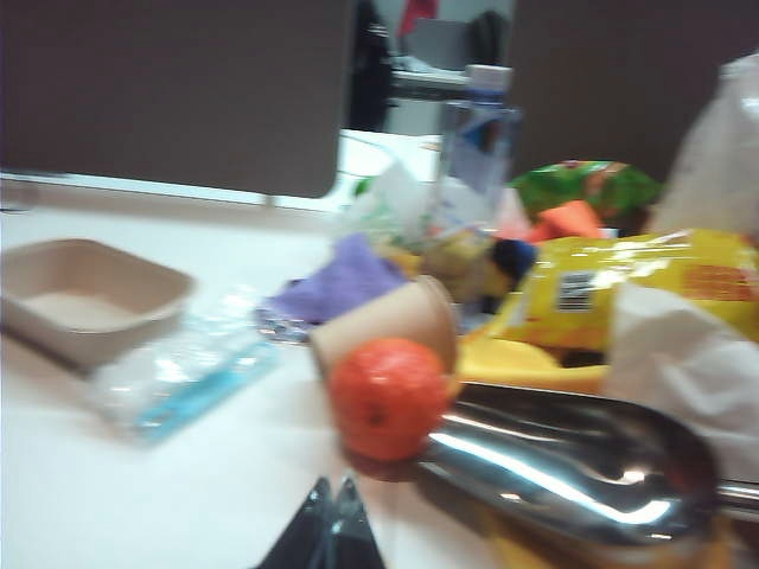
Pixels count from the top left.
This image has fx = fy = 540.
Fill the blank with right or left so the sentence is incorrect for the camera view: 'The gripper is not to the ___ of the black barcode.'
left
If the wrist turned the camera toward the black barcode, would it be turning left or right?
right
